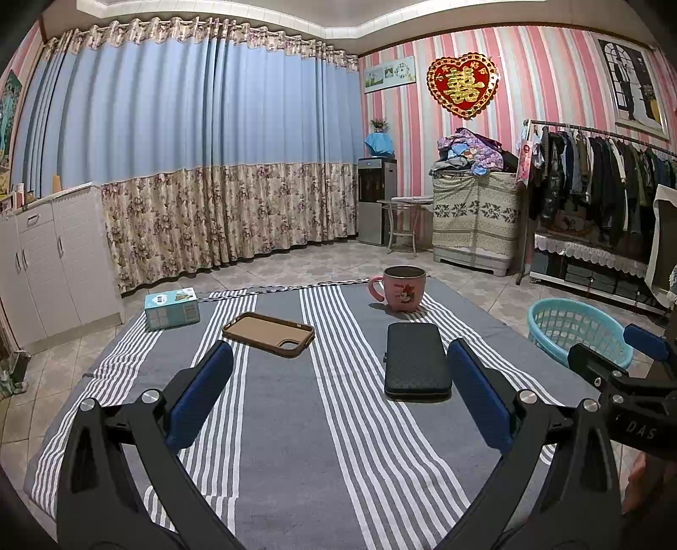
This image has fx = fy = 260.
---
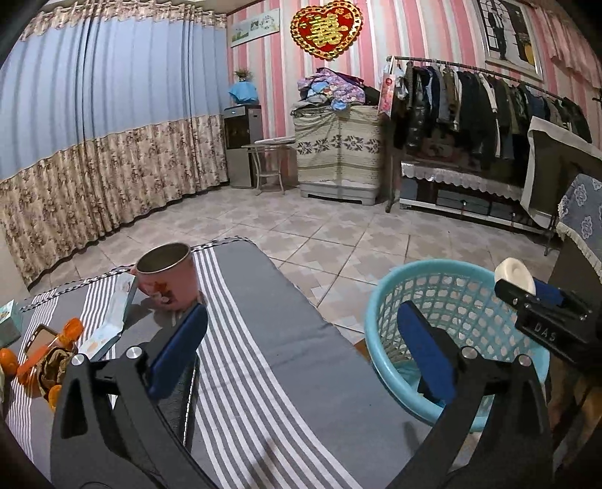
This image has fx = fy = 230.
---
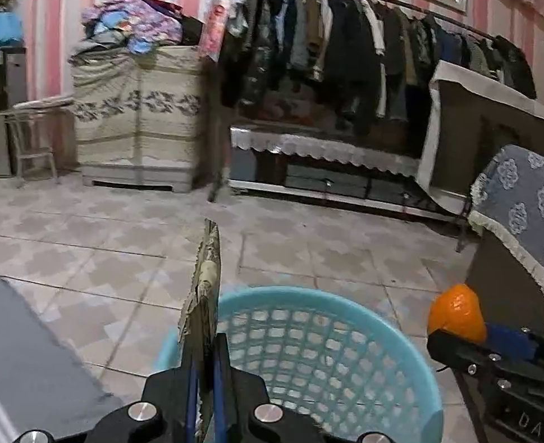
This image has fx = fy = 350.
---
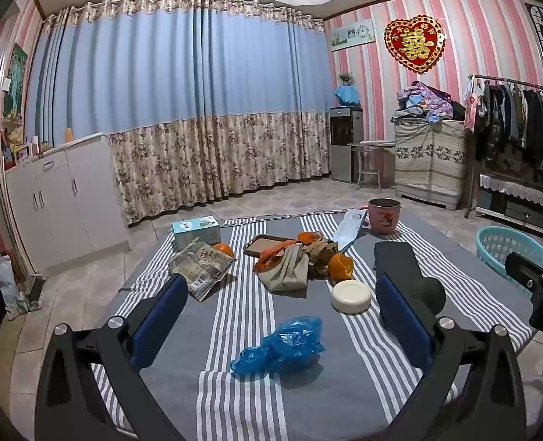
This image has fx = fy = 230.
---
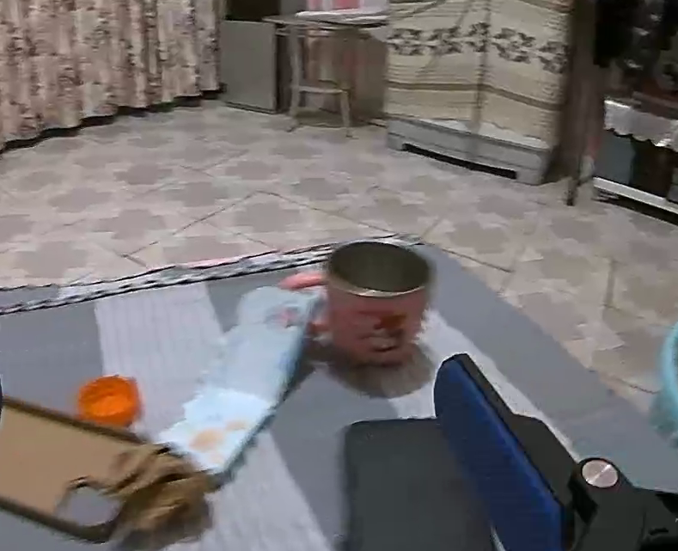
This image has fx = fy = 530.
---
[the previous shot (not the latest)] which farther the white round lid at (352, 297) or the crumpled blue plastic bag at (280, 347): white round lid
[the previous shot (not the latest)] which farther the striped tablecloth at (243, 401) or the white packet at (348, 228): white packet
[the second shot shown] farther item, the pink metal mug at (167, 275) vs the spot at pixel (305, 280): spot at pixel (305, 280)
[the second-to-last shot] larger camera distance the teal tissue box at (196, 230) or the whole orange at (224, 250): teal tissue box
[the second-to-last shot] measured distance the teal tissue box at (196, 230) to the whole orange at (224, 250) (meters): 0.11
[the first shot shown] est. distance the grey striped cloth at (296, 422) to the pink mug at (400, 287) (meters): 0.28
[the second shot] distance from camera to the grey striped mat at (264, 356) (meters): 0.20
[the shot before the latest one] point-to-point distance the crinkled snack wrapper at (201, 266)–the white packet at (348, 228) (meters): 0.32
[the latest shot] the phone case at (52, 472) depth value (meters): 0.26
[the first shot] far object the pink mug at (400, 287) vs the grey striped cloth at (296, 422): pink mug
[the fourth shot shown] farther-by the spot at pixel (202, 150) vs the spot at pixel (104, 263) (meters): 0.88
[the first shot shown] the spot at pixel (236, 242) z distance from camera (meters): 2.37
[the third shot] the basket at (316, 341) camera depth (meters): 0.38
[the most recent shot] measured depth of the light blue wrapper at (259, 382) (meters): 0.34
